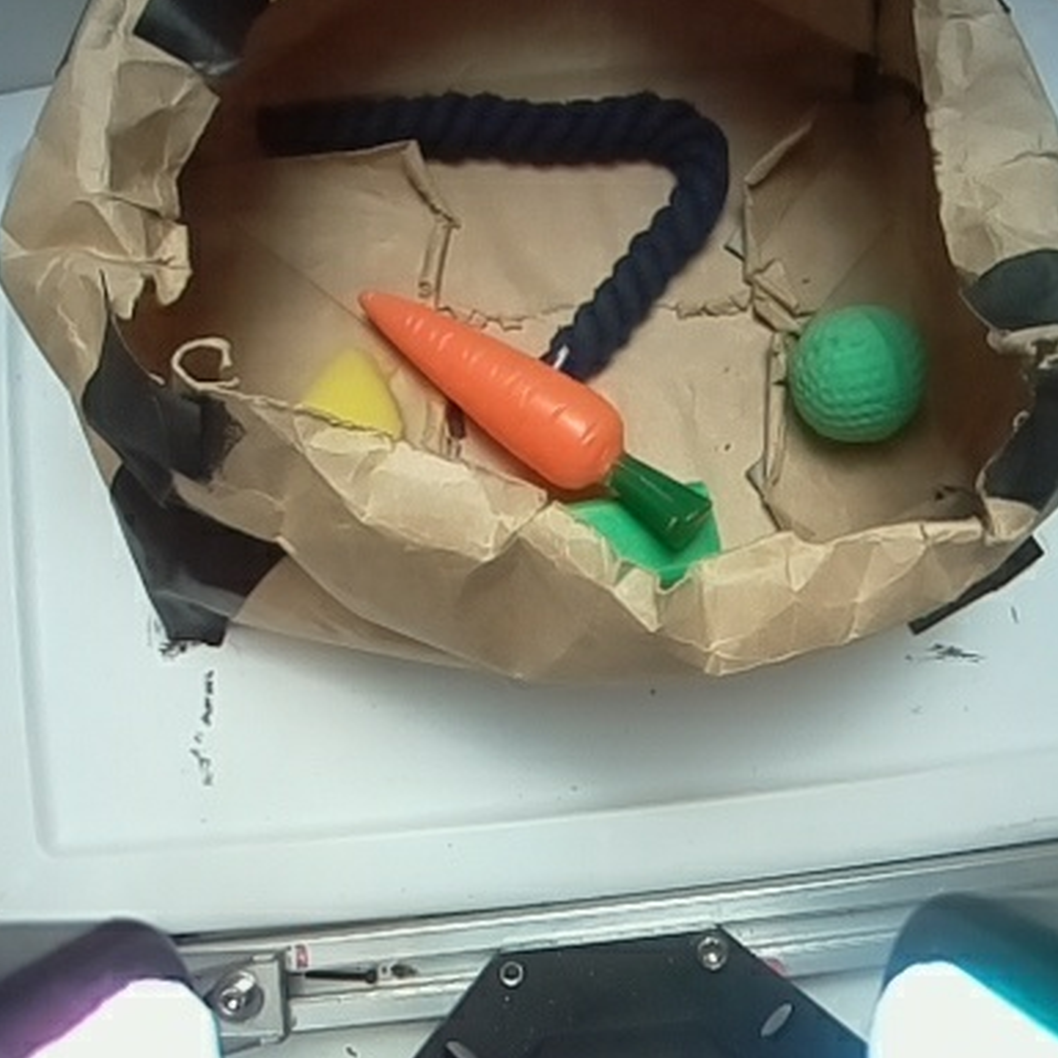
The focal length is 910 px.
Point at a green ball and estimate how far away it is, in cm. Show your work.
Pixel: (858, 375)
Edge pixels: (787, 375), (924, 375)
Apparent span = 924 - 787 = 137 px
True span ≈ 3.9 cm
Distance from the camera = focal length × true span / apparent span = 910 × 3.9 / 137 = 25.9 cm
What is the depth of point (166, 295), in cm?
21.1
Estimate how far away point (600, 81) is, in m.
0.298
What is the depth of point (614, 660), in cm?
18.5
